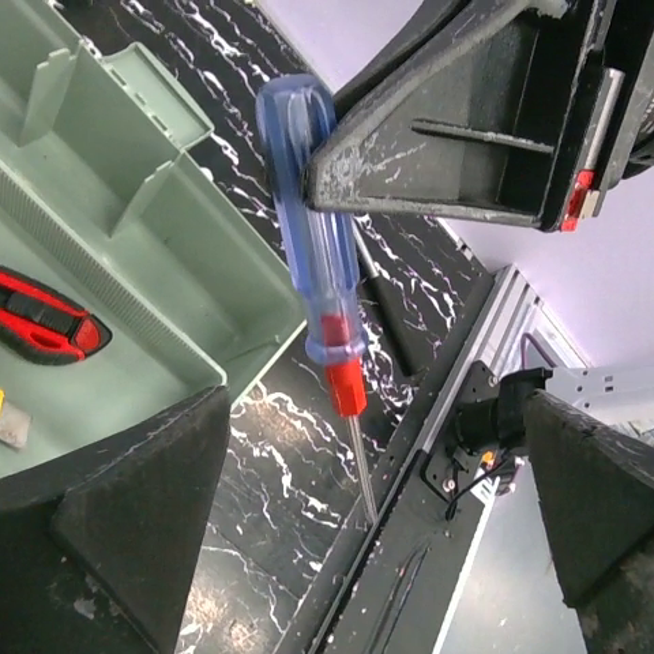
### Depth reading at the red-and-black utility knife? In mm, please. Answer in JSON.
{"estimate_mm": 288}

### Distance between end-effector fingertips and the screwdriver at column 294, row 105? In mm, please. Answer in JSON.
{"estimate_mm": 80}

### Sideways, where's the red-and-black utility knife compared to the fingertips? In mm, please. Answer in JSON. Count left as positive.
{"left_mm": 185}

